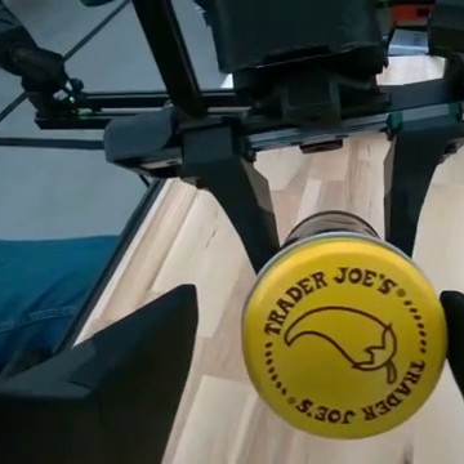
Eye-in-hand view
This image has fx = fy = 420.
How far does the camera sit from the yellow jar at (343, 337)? about 3.7 inches
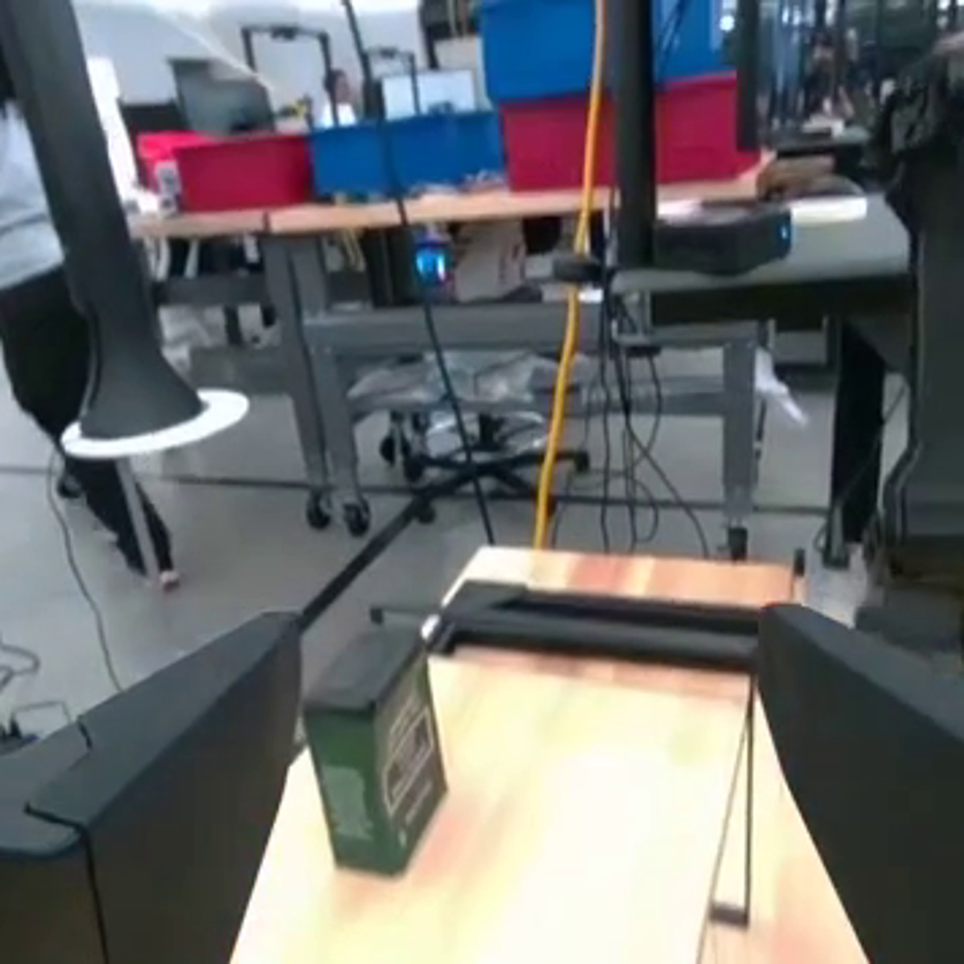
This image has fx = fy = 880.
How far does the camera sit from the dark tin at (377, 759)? about 12.7 inches
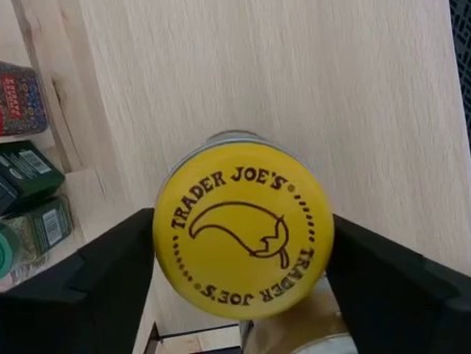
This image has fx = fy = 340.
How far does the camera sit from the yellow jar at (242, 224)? about 3.4 inches
